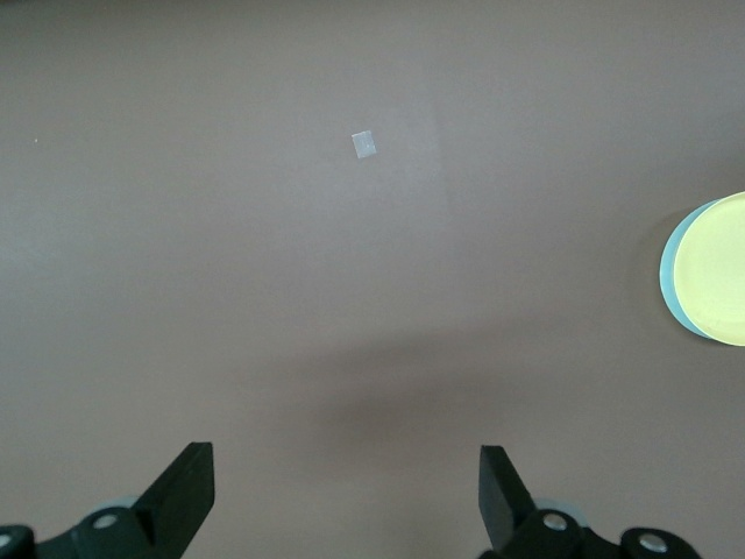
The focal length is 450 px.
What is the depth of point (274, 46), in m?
0.54
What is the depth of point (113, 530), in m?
0.10
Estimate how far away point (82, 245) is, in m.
0.58
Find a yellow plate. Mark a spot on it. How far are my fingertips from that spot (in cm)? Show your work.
Where the fingertips would meet: pixel (347, 455), depth ≈ 16.4 cm
Yellow plate: pixel (715, 282), depth ≈ 54.9 cm
Ahead = object depth - fingertip depth = 54.9 - 16.4 = 38.5 cm
Right of the fingertips ≈ 42.7 cm
Down from the fingertips ≈ -6.5 cm
Distance = √(ahead² + right² + down²) = √(38.5² + 42.7² + (-6.5)²) = 57.9 cm
